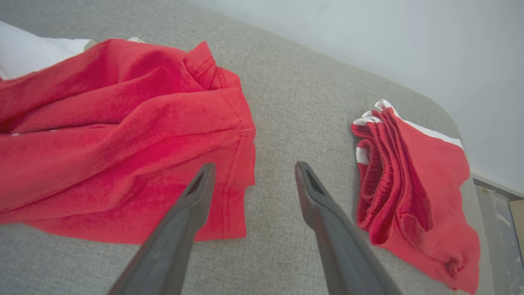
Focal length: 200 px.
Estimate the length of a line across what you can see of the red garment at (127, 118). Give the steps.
True size ≈ 16.1 cm
Endpoints: (127, 41), (127, 243)
Size in pixels = 243 − 41 = 202 px
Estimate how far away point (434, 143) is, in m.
0.218
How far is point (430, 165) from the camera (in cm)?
19.0
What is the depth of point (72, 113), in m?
0.141
